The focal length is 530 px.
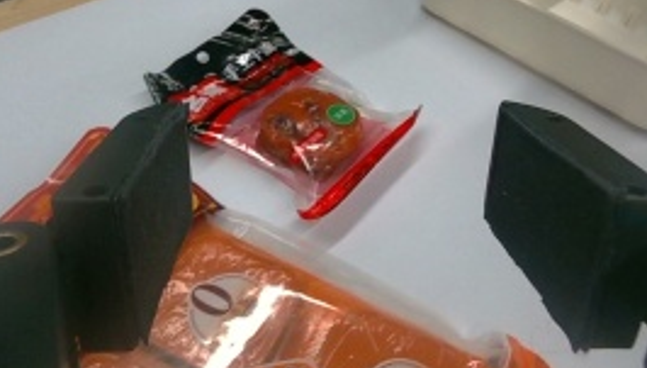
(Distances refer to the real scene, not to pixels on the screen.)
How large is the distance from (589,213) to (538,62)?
33.7cm

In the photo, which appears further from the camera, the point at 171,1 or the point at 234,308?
the point at 171,1

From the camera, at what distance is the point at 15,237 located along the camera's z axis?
0.238 feet

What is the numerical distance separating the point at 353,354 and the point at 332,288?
35 millimetres

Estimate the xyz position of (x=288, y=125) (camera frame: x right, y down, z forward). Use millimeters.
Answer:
(-20, -34, 303)

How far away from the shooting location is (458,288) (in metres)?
0.267

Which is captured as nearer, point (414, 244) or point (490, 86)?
point (414, 244)

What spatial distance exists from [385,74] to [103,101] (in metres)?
0.192

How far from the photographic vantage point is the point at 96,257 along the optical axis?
0.073m

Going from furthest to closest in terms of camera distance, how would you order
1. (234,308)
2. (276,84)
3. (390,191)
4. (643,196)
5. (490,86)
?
1. (490,86)
2. (276,84)
3. (390,191)
4. (234,308)
5. (643,196)

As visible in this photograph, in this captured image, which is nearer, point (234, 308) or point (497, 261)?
point (234, 308)

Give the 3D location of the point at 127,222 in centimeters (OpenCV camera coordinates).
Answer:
(-2.8, 0.5, 7.4)

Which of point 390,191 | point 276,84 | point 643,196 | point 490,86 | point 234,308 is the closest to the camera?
point 643,196

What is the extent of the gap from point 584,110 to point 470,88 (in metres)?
0.080

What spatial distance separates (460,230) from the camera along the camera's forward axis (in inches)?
11.47

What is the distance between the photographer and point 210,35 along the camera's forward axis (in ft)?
1.272

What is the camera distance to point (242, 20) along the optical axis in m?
0.359

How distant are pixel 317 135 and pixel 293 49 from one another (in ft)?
0.325

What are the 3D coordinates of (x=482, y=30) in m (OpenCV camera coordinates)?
(0.121, -0.116, 0.399)

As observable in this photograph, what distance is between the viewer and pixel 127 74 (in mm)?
350

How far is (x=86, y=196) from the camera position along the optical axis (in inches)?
2.81

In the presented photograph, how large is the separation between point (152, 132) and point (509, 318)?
219mm

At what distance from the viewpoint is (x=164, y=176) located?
0.089 metres
